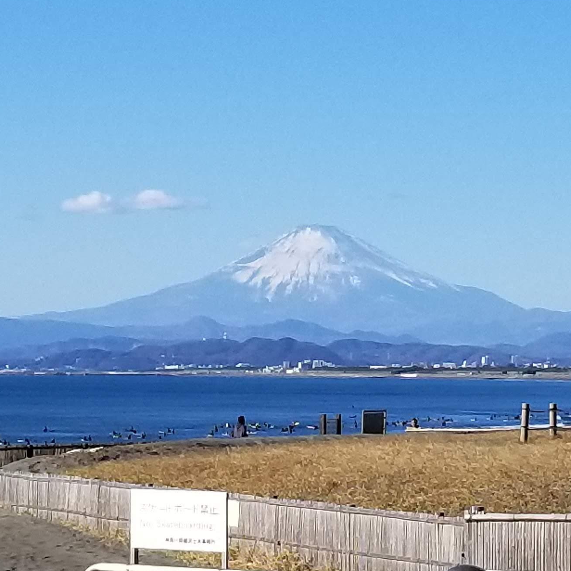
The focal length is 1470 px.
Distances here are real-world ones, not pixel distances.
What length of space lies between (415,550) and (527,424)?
67.1 ft

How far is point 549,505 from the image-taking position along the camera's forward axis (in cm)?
2400

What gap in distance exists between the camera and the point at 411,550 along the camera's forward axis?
17945 millimetres

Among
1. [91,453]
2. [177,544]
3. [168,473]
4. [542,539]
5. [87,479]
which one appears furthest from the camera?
[91,453]

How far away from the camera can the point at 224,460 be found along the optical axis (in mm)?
33738

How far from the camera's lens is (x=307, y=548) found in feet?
63.0

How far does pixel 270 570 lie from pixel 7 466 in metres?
18.2

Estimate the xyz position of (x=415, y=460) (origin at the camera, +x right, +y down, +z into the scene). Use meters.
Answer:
(2.74, 3.70, 31.07)

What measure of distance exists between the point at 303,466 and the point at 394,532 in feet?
42.1

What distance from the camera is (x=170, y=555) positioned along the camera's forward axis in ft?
67.9

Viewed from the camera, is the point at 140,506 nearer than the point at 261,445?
Yes

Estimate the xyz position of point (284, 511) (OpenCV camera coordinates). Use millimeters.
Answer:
(-17, 2999, 19496)

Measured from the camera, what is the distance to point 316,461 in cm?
3192

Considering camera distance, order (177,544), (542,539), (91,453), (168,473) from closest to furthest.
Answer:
(177,544)
(542,539)
(168,473)
(91,453)

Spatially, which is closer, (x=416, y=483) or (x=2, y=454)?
(x=416, y=483)

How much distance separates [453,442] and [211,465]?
848 centimetres

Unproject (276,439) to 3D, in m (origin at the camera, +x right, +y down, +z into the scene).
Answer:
(-0.25, 4.43, 42.21)

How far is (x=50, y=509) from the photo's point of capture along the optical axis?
2451cm

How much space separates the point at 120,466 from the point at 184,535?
20.5m

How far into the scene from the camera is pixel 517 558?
1716 centimetres

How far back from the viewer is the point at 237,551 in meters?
20.0

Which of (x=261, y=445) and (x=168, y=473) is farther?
(x=261, y=445)

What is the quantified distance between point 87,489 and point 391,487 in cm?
581
